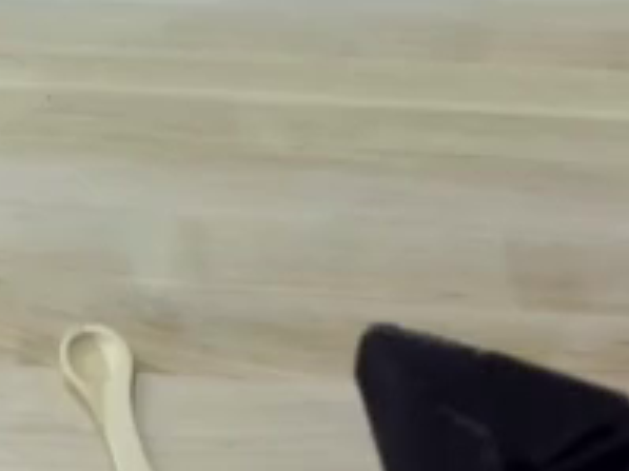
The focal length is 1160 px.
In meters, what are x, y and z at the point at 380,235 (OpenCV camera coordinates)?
(0.025, 0.000, 0.474)

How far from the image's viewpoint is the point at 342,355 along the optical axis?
0.417 m

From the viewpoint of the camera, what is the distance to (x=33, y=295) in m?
0.420

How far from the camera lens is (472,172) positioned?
1.702 feet

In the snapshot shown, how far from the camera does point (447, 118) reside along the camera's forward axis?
55.0 centimetres

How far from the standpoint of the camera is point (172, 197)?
478 mm

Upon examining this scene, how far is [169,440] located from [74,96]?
0.214m

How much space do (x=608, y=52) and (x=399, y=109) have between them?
129 millimetres

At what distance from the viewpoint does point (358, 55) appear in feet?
1.936

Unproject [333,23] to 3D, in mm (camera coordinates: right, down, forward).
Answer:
(8, -109, 612)

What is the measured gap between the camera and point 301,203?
485 mm

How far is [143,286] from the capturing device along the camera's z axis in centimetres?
43.3

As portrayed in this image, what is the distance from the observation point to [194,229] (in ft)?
1.519

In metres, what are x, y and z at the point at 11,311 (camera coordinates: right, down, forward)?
(-0.111, 0.028, 0.412)

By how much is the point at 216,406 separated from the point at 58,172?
0.483ft
